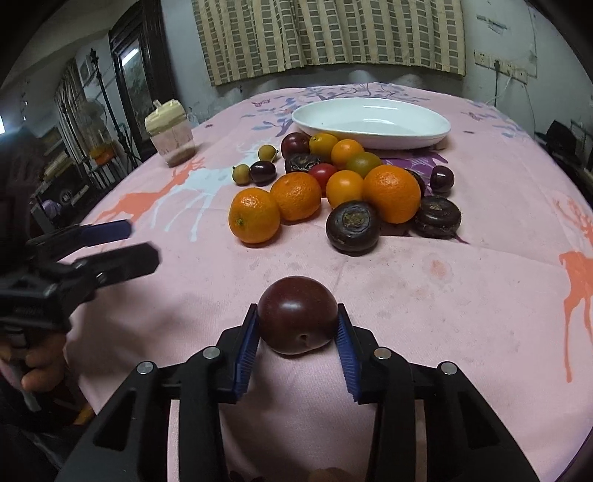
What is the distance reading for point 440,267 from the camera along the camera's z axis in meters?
0.13

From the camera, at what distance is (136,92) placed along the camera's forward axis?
1.07m

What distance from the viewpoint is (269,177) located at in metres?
0.24

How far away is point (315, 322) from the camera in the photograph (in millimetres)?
96

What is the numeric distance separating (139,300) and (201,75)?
1654 millimetres

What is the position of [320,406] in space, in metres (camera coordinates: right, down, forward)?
(0.011, 0.072, 0.089)

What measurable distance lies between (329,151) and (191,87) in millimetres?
1649

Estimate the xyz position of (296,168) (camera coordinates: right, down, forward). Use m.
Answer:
(-0.002, -0.088, 0.226)

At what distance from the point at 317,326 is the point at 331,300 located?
15mm

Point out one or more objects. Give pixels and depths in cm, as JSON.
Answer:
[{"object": "lidded jar", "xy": [171, 134], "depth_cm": 32.1}, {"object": "dark red plum", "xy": [297, 315], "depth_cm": 9.6}, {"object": "pink tablecloth", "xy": [463, 315], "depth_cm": 10.7}, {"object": "empty white dish", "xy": [370, 122], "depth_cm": 33.7}]

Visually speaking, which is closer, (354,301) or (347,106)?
(354,301)

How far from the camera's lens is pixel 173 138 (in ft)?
1.08

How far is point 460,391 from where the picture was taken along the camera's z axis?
48mm

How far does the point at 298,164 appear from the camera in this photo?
8.97 inches

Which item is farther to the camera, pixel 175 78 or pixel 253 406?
pixel 175 78

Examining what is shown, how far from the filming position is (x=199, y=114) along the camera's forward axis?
114.4 cm

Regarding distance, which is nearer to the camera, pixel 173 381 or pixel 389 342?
pixel 173 381

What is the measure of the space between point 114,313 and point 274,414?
16.6 centimetres
